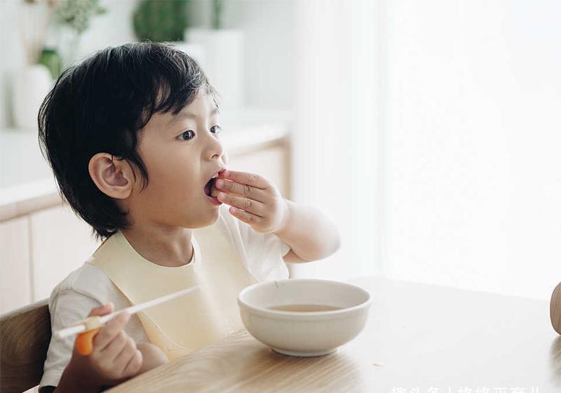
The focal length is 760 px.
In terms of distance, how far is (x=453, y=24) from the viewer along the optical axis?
99.3 inches

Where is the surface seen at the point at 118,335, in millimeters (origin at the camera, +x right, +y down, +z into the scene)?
(-191, 163, 896)

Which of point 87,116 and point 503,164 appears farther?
point 503,164

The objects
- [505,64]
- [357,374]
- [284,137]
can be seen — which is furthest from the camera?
[284,137]

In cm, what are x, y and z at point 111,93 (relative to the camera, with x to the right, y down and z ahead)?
(-27, -16, 121)

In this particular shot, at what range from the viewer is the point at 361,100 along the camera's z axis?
2756 millimetres

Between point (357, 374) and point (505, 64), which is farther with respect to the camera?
point (505, 64)

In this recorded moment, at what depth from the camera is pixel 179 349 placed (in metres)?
1.21

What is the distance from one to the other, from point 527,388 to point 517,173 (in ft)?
5.49

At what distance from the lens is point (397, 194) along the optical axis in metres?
2.73

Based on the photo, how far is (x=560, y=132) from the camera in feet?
7.78

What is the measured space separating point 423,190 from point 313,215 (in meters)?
1.29

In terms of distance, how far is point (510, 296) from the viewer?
125 cm

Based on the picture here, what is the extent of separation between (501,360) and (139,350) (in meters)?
0.47

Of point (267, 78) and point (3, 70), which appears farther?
point (267, 78)

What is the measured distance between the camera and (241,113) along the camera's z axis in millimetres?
3107

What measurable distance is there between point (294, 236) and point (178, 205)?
28 centimetres

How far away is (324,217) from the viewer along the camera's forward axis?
1504 millimetres

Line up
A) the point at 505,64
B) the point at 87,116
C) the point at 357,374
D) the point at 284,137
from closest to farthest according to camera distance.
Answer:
the point at 357,374 → the point at 87,116 → the point at 505,64 → the point at 284,137

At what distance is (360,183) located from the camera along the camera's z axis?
2.80 m

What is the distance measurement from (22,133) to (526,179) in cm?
164

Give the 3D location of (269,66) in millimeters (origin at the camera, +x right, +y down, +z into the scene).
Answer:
(-45, -542, 3168)

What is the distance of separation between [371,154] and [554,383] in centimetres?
190
